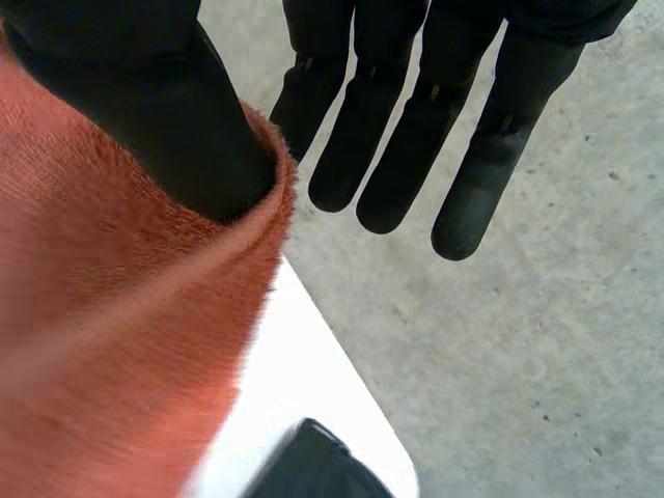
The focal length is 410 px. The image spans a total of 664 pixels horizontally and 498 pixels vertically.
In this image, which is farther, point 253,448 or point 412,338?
point 412,338

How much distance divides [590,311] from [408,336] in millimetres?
249

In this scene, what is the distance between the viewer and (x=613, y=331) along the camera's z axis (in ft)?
1.749

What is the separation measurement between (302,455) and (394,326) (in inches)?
12.20

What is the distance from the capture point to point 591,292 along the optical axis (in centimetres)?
53.6

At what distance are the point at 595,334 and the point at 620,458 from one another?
0.582 ft

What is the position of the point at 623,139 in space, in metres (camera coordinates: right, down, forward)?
(0.365, -0.131, 0.501)

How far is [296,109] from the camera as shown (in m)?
0.133

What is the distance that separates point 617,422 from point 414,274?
13.19 inches

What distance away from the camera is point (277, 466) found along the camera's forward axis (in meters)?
0.337

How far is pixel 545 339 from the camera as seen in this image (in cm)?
56.5

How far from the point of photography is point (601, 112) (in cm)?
50.5

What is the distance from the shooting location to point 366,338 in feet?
2.134

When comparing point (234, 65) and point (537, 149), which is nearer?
point (537, 149)

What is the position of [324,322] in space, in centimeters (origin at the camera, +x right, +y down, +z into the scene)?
(-0.7, 12.3, 65.6)

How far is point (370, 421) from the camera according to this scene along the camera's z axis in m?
0.605

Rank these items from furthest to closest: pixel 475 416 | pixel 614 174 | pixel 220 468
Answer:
pixel 475 416 > pixel 614 174 > pixel 220 468

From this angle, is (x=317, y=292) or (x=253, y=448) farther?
(x=317, y=292)

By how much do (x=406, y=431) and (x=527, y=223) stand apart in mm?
372

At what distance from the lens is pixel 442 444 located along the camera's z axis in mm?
638

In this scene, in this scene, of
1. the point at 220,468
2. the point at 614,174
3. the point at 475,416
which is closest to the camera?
the point at 220,468

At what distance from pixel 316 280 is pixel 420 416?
27.0cm

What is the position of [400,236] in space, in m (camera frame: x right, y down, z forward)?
(0.108, -0.014, 0.612)
